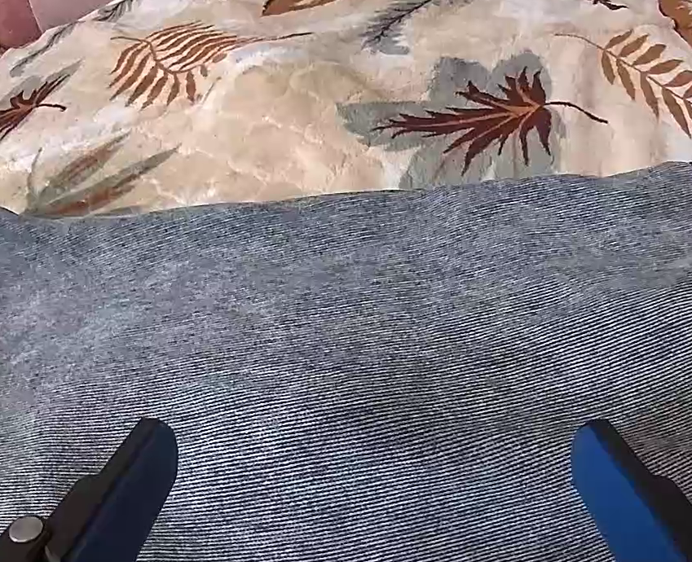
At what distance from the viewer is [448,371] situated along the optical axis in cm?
15.3

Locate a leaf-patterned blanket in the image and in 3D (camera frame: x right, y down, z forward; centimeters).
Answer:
[291,107], at (-3.0, -9.5, 26.0)

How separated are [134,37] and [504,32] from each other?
31.4 cm

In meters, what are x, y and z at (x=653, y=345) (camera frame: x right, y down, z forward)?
(0.104, 0.022, 0.146)

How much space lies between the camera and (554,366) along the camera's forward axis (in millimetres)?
149

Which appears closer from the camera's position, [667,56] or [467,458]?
[467,458]

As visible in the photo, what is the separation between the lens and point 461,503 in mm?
127

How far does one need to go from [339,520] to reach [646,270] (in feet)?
0.475

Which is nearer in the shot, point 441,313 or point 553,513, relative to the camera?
point 553,513

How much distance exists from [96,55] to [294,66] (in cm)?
23.8

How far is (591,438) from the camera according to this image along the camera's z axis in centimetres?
9.2

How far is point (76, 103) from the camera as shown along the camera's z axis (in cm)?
32.9

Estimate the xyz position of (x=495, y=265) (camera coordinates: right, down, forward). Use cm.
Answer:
(5.5, -0.6, 18.0)

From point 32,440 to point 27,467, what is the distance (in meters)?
0.010

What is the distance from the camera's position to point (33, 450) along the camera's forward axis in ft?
0.475

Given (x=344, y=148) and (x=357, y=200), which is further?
(x=344, y=148)

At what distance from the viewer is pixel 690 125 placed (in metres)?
0.250

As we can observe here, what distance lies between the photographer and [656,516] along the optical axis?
6.1cm
